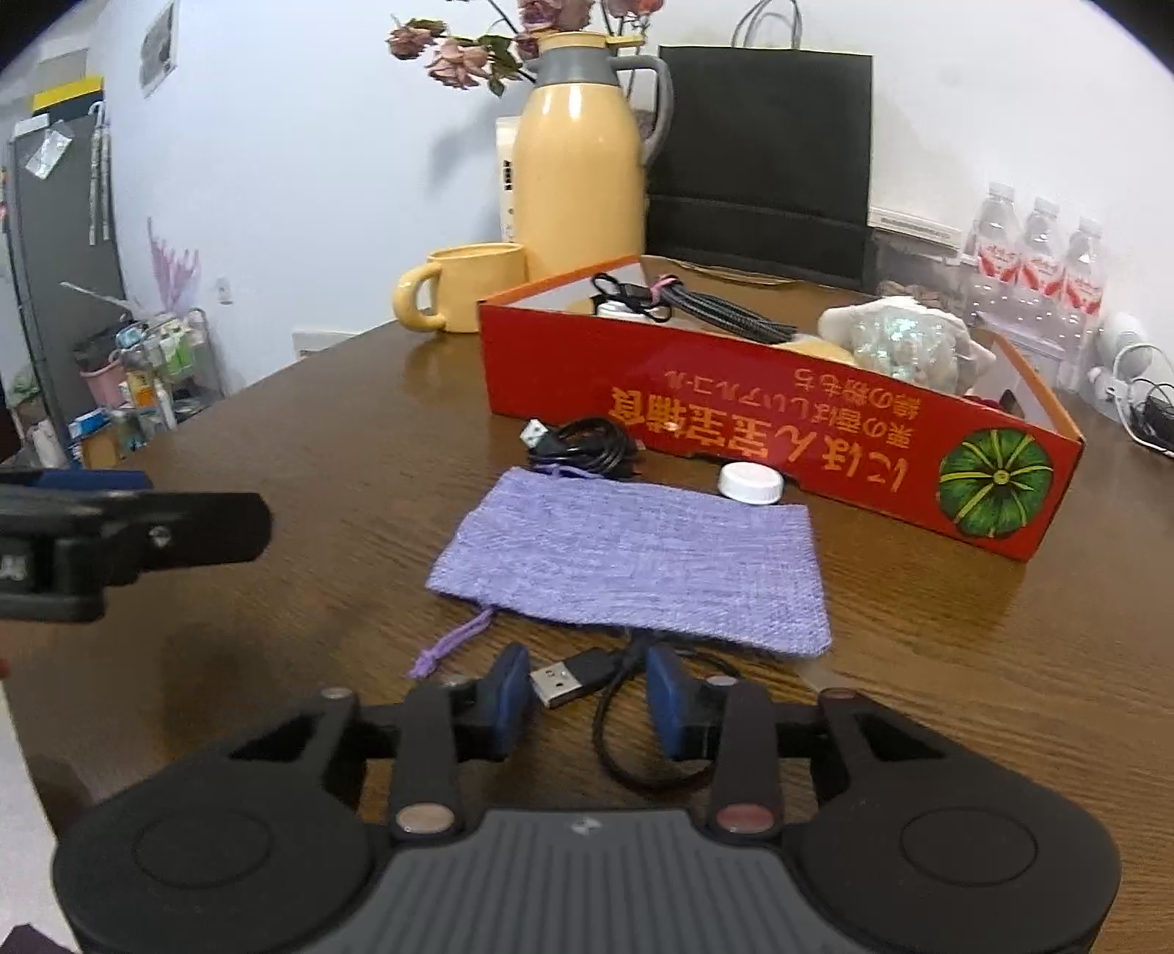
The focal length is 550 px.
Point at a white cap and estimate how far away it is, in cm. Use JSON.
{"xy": [743, 481], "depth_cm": 24.1}
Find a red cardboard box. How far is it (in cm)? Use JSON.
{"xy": [960, 468], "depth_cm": 20.7}
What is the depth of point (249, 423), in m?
0.347
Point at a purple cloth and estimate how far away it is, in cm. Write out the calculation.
Location: (548, 548)
Endpoints: (457, 532), (821, 583)
Apparent size = √((821 − 457)² + (583 − 532)²) = 368 px
True size ≈ 14.2 cm
Depth = focal length × true size / apparent size = 550 × 14.2 / 368 = 21.2 cm
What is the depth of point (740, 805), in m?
0.058
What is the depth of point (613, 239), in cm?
48.7
